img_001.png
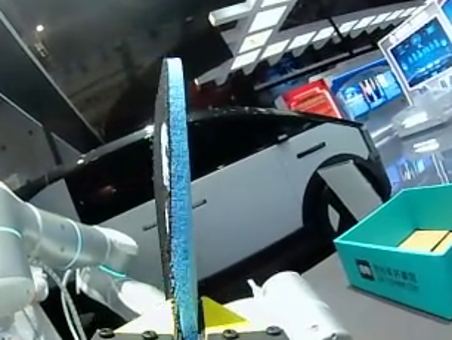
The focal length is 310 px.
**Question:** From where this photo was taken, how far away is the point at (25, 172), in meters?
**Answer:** 4.45

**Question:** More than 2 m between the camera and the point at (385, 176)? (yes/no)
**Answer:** yes

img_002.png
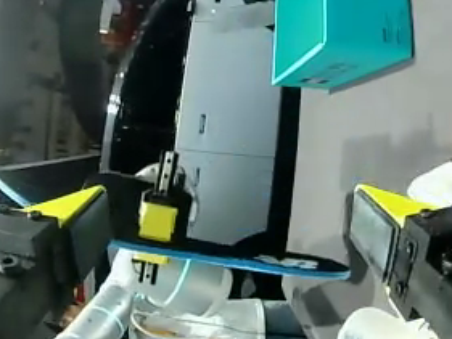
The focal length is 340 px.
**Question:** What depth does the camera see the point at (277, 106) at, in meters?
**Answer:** 2.72

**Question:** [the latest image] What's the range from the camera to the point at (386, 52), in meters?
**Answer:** 0.41

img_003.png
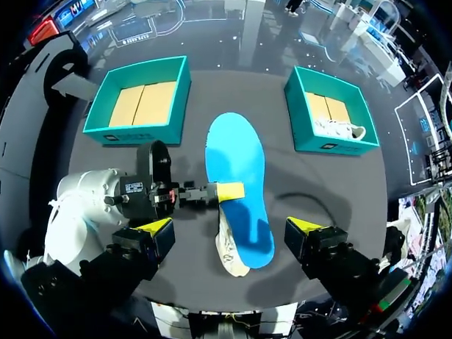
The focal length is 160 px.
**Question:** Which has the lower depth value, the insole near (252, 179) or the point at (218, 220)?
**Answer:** insole near (252, 179)

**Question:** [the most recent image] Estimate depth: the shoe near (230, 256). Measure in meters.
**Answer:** 0.38

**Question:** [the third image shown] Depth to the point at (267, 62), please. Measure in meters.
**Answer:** 0.53

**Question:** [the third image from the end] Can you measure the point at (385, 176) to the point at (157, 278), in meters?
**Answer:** 2.56

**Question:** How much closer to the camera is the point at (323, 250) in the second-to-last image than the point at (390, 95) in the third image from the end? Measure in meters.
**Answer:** 5.54

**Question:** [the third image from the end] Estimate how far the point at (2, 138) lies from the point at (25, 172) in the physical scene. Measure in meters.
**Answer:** 0.78

